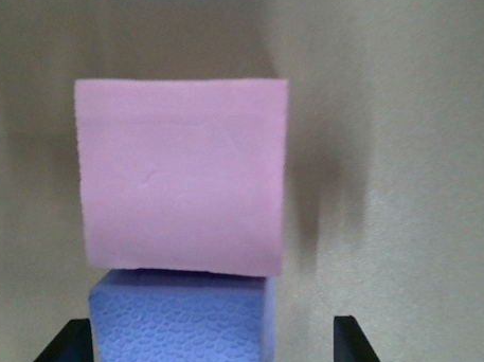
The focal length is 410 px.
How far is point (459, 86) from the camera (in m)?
0.17
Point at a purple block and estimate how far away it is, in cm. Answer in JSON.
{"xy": [185, 338], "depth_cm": 12.6}
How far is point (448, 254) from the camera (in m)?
0.18
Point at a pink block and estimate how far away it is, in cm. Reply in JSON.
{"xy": [182, 158], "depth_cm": 11.9}
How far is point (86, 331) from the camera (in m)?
0.14
